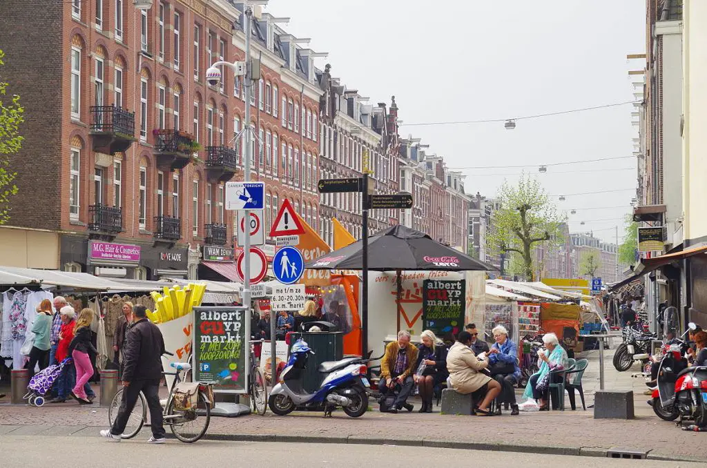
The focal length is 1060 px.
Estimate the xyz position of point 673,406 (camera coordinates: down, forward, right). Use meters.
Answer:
(2.36, 14.52, 4.37)

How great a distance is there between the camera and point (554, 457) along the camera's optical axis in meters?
11.6

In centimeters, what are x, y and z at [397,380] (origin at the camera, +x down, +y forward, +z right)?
(225, 1631, 67)

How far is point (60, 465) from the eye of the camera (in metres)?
10.4

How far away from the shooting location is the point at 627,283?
164ft

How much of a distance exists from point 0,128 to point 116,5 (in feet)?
42.0

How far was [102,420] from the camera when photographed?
589 inches

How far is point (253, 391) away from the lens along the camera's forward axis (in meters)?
15.5

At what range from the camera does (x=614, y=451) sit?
461 inches

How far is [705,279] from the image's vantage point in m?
19.8

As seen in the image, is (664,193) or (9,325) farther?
(664,193)

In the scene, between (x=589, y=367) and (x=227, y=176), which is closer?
(x=589, y=367)

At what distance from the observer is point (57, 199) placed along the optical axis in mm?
34469

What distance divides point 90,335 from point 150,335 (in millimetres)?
5640

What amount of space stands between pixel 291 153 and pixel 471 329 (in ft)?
148

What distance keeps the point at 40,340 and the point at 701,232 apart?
13789 mm

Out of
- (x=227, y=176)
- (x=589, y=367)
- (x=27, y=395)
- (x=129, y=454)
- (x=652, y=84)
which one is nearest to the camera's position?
(x=129, y=454)

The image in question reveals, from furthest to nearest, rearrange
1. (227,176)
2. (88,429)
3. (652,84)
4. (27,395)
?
1. (227,176)
2. (652,84)
3. (27,395)
4. (88,429)

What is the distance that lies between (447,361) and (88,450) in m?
5.82

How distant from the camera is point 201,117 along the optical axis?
4688 centimetres

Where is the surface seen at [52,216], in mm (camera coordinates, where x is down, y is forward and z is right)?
(-570, 34406, -9731)

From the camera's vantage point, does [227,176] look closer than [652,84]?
No

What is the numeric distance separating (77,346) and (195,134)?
2938 cm
